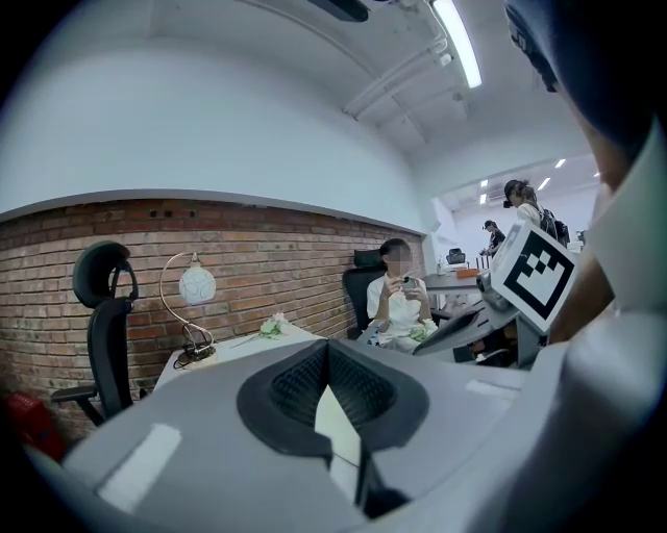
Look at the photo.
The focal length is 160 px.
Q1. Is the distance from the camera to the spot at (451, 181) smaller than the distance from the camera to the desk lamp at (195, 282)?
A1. no

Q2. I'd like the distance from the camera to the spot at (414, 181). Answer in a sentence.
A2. Along the camera's viewing axis, the spot at (414, 181) is 2.50 m out.

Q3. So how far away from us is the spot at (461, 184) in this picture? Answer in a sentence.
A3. The spot at (461, 184) appears at a camera distance of 1.99 m.

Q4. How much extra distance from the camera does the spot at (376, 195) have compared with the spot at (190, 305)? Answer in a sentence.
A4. Seen from the camera, the spot at (376, 195) lies further off than the spot at (190, 305) by about 0.91 m.

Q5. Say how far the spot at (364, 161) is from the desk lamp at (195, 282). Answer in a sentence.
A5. The actual distance between the spot at (364, 161) and the desk lamp at (195, 282) is close to 1.70 m.

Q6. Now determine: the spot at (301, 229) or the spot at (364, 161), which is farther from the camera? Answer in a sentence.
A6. Between the spot at (301, 229) and the spot at (364, 161), the greater distance from the camera belongs to the spot at (364, 161).

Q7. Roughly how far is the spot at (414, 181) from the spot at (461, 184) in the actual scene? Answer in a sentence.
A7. The spot at (414, 181) and the spot at (461, 184) sit about 0.82 m from each other.

